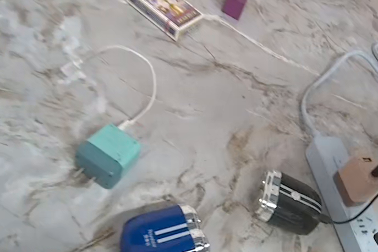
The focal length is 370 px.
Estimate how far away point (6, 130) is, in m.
0.333
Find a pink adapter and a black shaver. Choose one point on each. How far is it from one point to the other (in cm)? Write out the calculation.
Pink adapter: pixel (353, 182), depth ≈ 39.5 cm
Black shaver: pixel (288, 202), depth ≈ 37.3 cm
Difference across the image ≈ 7.6 cm
Depth difference = 39.5 − 37.3 = 2.2 cm
Distance = √(difference across the image² + depth difference²) = √(7.6² + 2.2²) = 7.9 cm
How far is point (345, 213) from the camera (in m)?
0.404
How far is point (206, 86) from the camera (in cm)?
46.6
